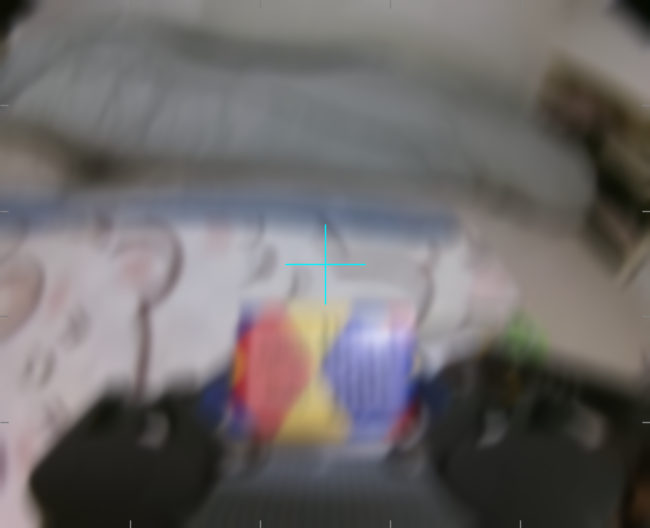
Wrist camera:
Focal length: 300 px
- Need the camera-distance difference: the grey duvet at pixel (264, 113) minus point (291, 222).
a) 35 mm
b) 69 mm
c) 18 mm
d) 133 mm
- b
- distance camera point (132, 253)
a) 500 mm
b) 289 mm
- b
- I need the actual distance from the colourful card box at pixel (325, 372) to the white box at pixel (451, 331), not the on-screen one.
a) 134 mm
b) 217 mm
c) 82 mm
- b
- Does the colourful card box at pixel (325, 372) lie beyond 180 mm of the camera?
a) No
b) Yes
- a
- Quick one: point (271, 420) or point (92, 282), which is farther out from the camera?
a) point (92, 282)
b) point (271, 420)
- a
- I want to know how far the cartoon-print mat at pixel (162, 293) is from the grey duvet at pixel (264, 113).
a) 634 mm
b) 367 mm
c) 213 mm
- b
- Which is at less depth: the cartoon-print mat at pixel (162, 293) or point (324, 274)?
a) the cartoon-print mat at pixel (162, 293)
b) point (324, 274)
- a
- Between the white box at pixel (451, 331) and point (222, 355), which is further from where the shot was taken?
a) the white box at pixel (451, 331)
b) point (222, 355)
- a
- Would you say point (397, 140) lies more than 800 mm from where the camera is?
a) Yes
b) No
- b
